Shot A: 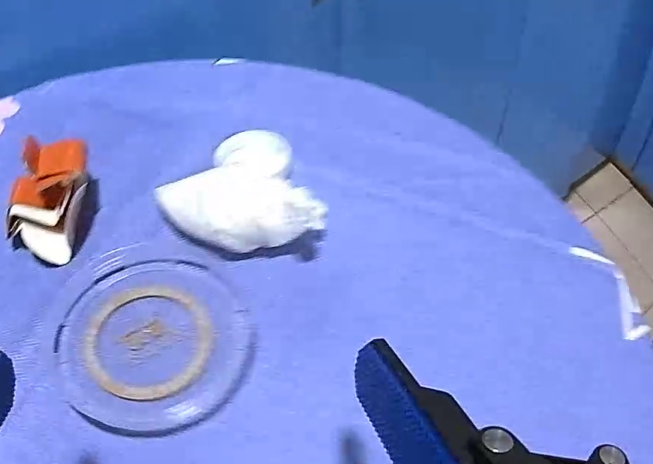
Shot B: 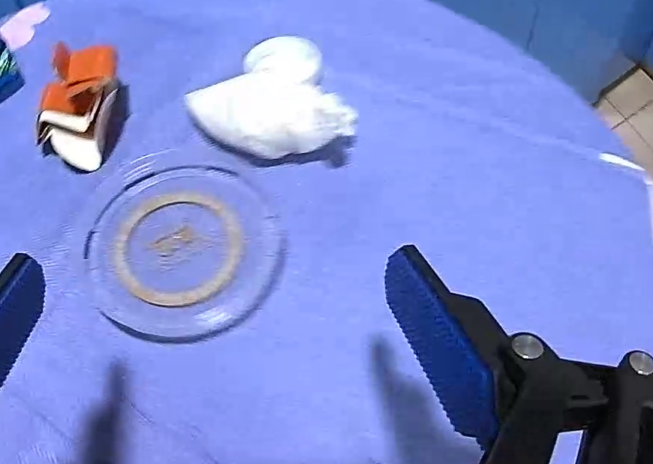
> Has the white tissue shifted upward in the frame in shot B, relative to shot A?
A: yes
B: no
A
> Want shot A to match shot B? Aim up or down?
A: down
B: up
A
